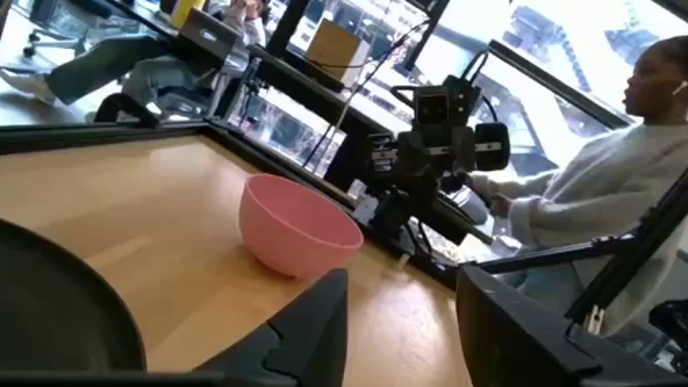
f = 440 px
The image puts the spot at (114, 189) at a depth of 0.473 m.
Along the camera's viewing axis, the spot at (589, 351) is 0.062 m out.
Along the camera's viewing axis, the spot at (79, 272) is 0.299 m out.
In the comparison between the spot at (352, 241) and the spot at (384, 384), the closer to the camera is the spot at (384, 384).
